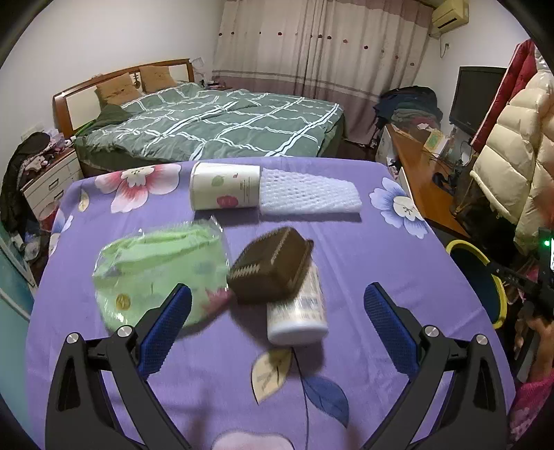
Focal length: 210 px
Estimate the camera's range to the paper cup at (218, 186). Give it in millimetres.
245 millimetres.
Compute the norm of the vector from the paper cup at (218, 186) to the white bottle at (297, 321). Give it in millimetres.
178 millimetres.
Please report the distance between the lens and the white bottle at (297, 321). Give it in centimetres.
13.6 centimetres.
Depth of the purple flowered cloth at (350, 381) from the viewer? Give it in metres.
0.139 metres.
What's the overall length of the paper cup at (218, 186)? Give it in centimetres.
8.5 centimetres.
